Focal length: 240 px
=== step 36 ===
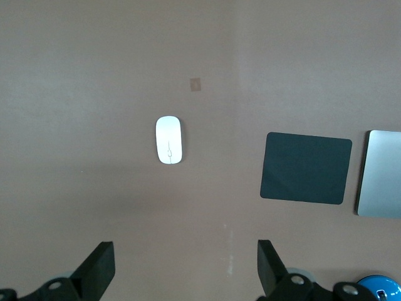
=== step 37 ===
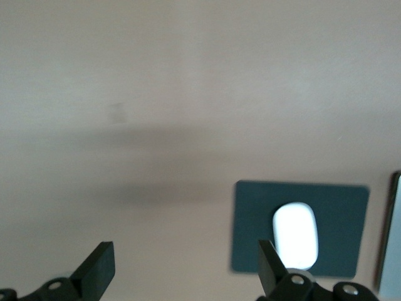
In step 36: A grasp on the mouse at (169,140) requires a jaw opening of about six centimetres.
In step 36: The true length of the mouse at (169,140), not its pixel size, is eleven centimetres.
